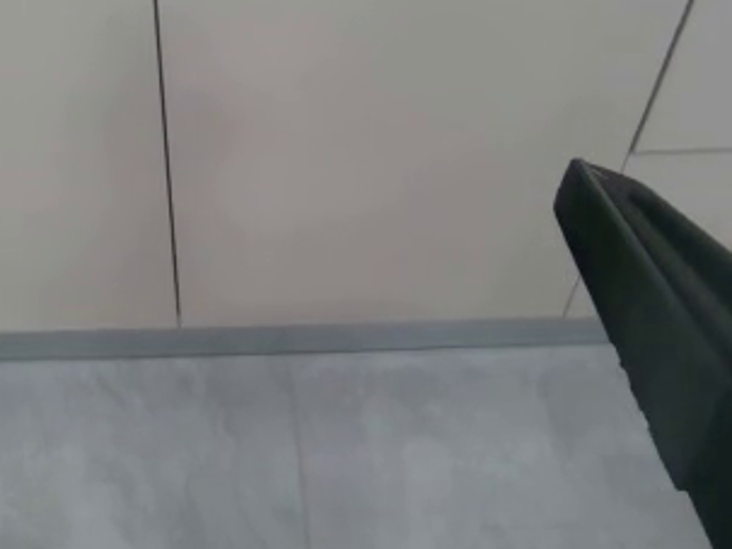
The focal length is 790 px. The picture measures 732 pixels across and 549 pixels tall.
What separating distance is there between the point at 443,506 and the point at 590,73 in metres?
0.484

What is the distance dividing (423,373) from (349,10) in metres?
0.521

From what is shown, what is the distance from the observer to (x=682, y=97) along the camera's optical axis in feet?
2.542

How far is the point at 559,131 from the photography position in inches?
30.49

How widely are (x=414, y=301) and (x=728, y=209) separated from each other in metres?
0.334

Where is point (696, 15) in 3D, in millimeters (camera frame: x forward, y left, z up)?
(711, -273, 219)

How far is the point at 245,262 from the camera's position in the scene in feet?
2.700

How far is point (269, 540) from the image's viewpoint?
86.2cm

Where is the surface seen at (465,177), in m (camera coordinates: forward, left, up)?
(0.793, -0.092, 0.095)

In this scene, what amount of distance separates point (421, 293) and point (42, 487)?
48.1cm

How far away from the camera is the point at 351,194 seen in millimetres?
782

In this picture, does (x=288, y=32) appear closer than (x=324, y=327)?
Yes

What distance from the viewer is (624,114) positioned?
77.5cm

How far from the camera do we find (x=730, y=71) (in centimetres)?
76.3

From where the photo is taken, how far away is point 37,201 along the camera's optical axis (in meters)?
0.702

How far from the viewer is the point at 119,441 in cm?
90.7

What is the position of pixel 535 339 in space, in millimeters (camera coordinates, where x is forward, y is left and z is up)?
(1069, -208, -81)

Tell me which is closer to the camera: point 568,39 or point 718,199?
point 568,39

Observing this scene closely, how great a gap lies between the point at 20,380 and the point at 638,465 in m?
0.742

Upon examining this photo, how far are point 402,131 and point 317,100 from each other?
90mm

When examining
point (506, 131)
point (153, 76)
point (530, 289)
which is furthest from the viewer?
point (530, 289)

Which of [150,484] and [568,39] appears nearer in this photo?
[568,39]

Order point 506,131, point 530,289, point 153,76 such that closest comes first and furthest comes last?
point 153,76, point 506,131, point 530,289
